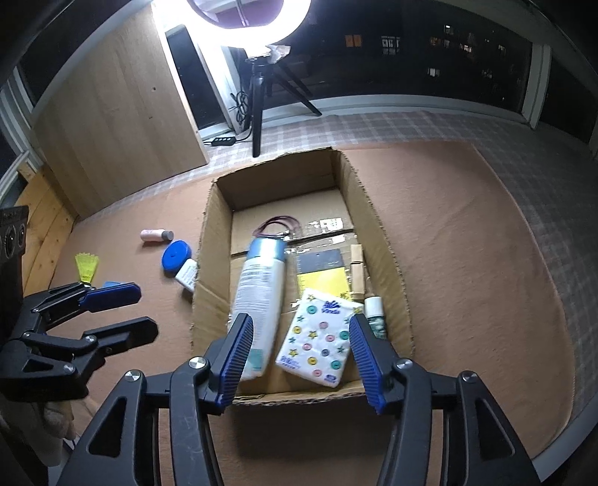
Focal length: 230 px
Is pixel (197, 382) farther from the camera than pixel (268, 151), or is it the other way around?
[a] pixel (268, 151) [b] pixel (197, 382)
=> [a] pixel (268, 151)
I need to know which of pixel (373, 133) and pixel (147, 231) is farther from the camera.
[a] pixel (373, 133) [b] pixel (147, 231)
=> [a] pixel (373, 133)
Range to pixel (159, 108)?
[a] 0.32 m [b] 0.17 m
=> [a] 0.32 m
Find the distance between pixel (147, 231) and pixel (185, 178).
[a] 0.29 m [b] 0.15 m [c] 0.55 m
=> [b] 0.15 m
